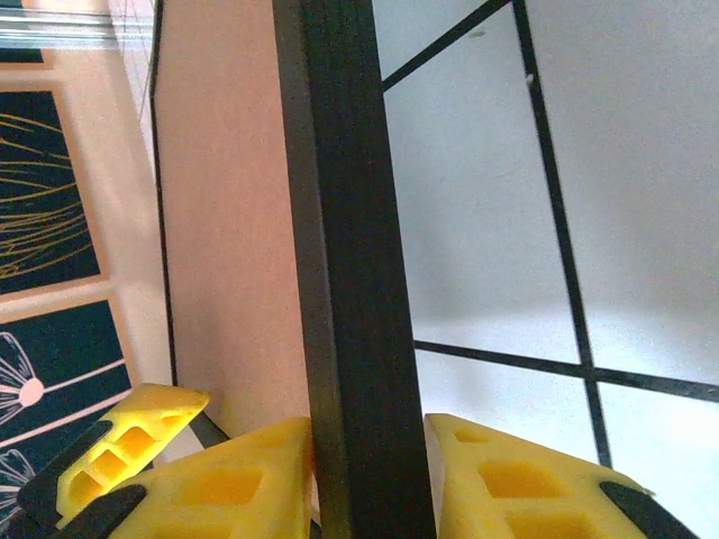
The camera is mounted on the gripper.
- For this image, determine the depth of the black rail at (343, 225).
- 2.8 inches
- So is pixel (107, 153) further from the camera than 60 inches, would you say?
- No
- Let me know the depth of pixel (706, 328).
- 3.5 inches
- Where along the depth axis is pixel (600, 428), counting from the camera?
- 4.6 inches
